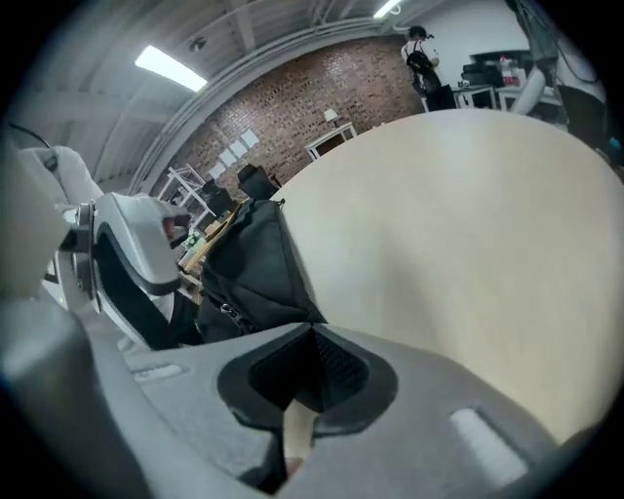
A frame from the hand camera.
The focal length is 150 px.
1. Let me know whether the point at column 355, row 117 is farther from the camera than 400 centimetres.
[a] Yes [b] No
[b] No
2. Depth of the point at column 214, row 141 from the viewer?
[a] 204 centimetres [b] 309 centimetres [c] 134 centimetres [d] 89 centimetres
[a] 204 centimetres
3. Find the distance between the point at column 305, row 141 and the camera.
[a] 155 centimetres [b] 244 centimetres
[b] 244 centimetres
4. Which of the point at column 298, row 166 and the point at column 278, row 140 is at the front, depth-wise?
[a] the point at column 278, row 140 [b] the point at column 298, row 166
[a] the point at column 278, row 140
